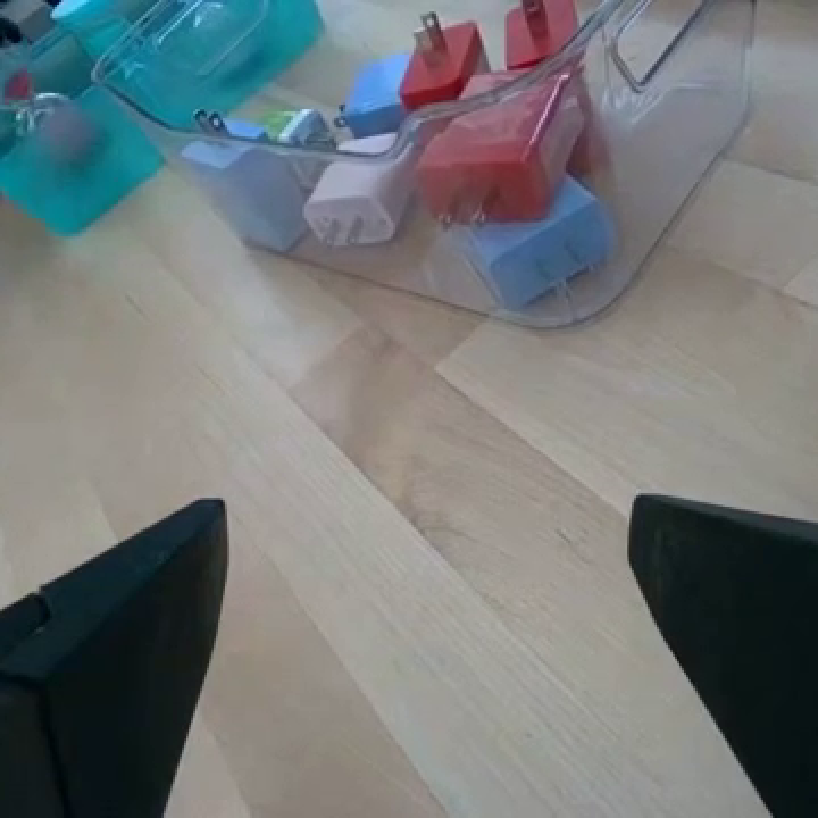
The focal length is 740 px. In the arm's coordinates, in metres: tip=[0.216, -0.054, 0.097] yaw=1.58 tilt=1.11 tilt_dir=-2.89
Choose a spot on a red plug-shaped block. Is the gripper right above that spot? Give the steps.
Red plug-shaped block: at (451, 57)
Spot straight below the gripper: (602, 736)
Error right in the image: about 0.000 m
Error up in the image: about 0.249 m
Image right, in the arm's axes = (cos(yaw), sin(yaw)) = (cos(1.58), sin(1.58)) = (-0.009, 1.000)
Image up, in the arm's axes = (-sin(yaw), cos(yaw)) = (-1.000, -0.009)
Move = error right * image right + error up * image up = 0.000 * (-0.009, 1.000) + 0.249 * (-1.000, -0.009) = (-0.249, -0.002) m
Target = tip + move = (0.216, -0.054) + (-0.249, -0.002) = (-0.033, -0.056) m
Distance to move = sqrt((-0.249)^2 + (-0.002)^2) = 0.249 m
Lined up (within 0.02 m)? 0.249 >= 0.02, so no
